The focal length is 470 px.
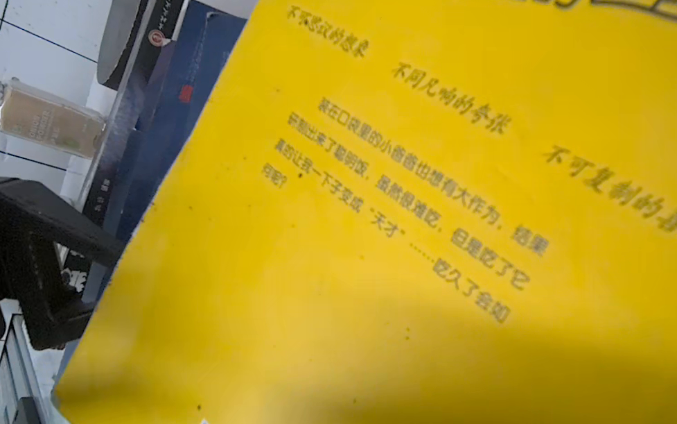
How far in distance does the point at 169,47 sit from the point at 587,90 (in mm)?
224

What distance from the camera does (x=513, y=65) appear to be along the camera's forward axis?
9.3cm

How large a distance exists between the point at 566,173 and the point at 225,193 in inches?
3.71

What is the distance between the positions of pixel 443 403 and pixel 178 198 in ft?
0.34

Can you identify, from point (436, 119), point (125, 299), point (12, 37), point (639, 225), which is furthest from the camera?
point (12, 37)

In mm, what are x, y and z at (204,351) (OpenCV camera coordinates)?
(-35, 35, 129)

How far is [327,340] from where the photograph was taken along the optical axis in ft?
0.35

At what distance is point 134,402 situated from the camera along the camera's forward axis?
0.14m

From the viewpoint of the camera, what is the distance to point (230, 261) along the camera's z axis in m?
0.13

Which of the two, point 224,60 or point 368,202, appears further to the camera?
point 224,60

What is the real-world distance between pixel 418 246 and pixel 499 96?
0.109 feet

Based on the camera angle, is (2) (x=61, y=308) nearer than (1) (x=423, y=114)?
No

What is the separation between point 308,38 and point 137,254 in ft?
0.28

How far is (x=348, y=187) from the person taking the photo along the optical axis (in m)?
0.11

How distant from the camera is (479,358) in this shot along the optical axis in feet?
0.28

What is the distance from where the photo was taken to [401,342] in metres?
0.10

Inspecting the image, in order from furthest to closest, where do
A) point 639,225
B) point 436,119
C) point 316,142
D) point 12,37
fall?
1. point 12,37
2. point 316,142
3. point 436,119
4. point 639,225

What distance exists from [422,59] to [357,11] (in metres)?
0.03

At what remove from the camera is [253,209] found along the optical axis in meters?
0.13

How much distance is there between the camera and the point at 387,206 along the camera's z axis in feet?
0.35

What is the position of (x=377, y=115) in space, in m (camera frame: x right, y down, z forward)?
(0.010, -0.021, 0.113)

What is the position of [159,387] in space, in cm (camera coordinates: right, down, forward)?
(-5.0, 4.7, 13.7)
